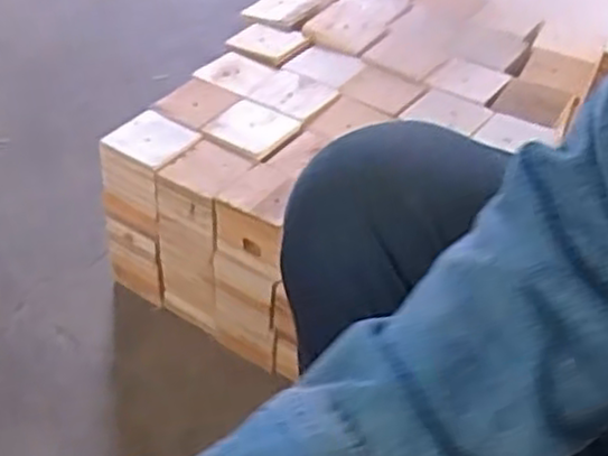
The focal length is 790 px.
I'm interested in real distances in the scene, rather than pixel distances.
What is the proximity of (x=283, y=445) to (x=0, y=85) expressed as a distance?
1.327 m

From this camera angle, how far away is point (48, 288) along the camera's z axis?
1.105 meters

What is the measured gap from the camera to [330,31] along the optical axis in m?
1.178

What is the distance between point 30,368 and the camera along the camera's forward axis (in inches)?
38.78

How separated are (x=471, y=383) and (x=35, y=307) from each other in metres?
0.844

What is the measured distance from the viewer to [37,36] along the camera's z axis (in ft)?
5.251

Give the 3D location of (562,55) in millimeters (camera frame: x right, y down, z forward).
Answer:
(356, -234, 1175)

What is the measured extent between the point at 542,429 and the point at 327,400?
99mm

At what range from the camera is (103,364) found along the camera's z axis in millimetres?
1004

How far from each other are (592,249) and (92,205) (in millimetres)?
1004

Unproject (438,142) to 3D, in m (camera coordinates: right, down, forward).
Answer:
(0.090, -0.056, 0.558)

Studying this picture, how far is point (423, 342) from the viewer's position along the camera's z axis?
0.369 m

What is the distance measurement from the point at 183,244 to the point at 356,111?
0.915ft

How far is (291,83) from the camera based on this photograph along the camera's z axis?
106.5 cm

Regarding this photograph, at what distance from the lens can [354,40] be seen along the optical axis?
3.854 feet

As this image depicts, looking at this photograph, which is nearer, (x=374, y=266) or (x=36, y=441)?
(x=374, y=266)

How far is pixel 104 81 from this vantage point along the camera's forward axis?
1.520 meters

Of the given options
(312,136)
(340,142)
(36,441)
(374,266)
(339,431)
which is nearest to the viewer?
(339,431)

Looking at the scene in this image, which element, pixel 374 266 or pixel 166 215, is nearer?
pixel 374 266

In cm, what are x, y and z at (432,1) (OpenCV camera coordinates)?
(18.9, -33.3, 126.3)

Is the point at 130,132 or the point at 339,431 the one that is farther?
the point at 130,132

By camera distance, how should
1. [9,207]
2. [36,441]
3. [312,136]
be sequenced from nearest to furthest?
[36,441]
[312,136]
[9,207]

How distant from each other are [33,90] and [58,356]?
26.67 inches
